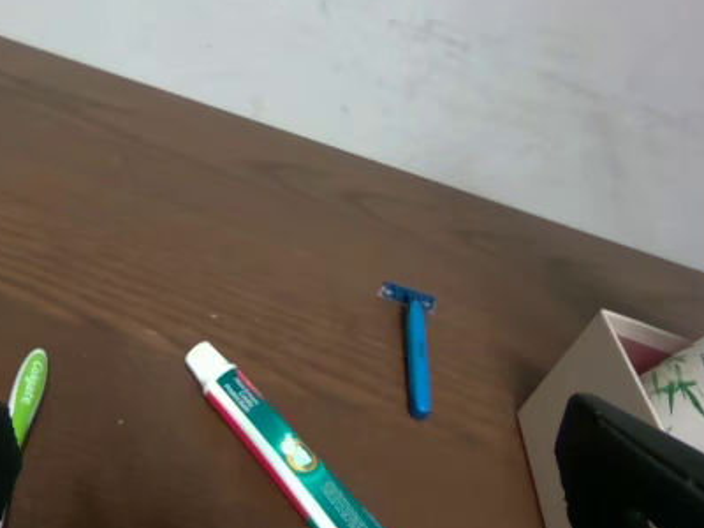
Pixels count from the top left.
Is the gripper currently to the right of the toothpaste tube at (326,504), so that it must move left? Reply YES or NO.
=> NO
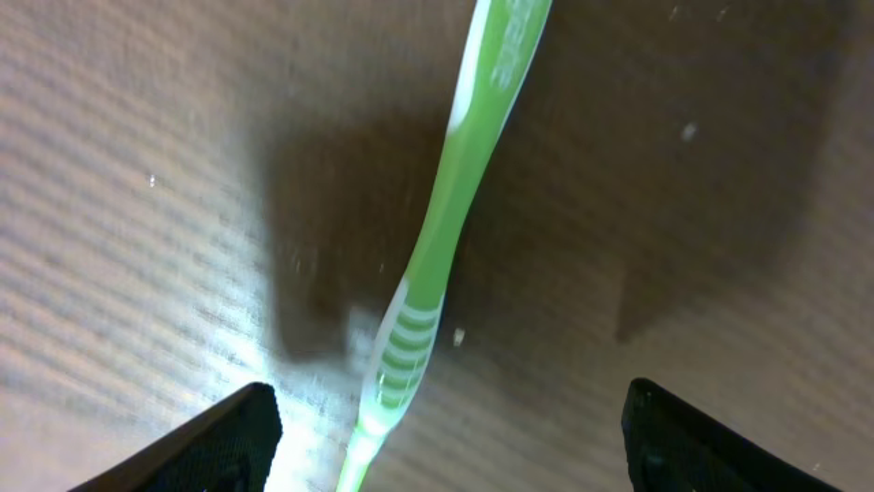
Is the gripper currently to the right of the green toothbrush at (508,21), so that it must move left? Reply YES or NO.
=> NO
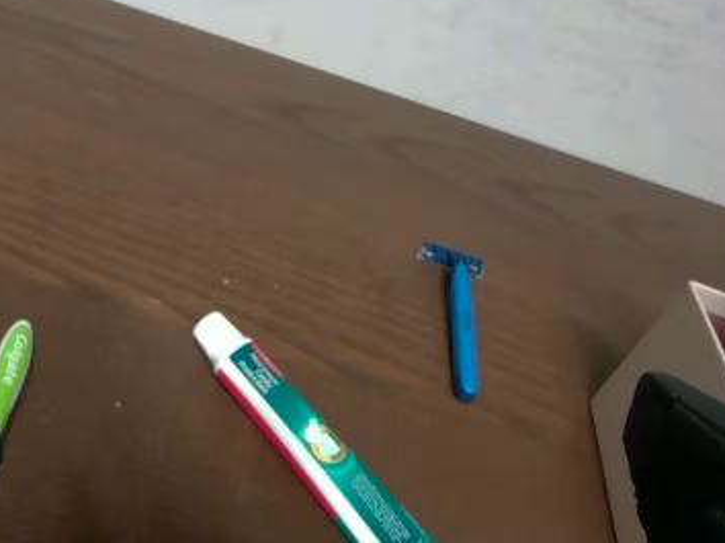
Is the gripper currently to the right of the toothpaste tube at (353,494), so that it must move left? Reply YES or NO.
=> NO
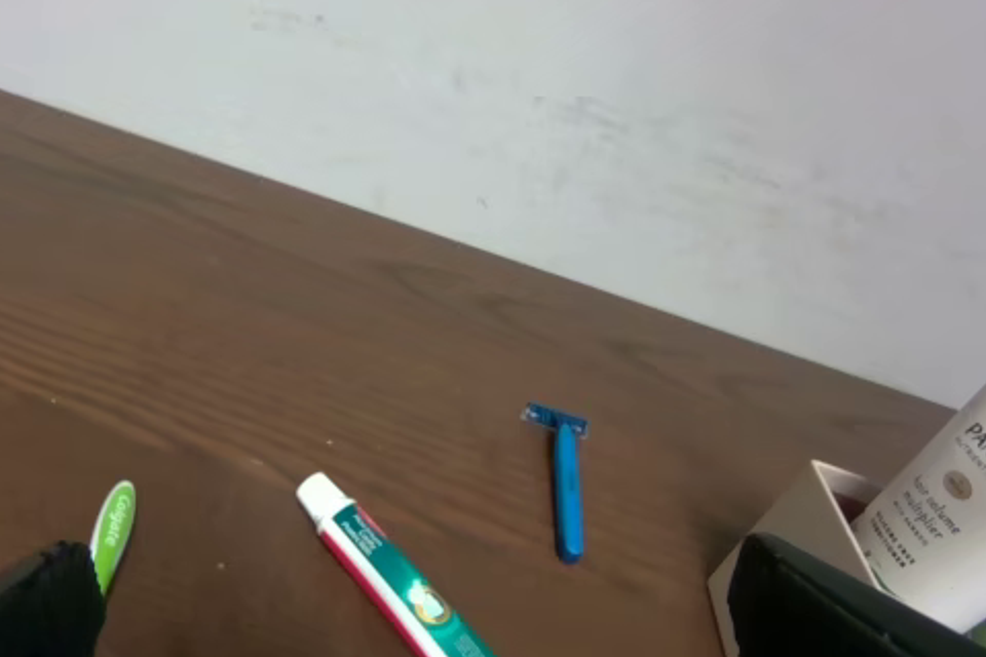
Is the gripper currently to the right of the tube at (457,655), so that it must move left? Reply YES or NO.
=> NO
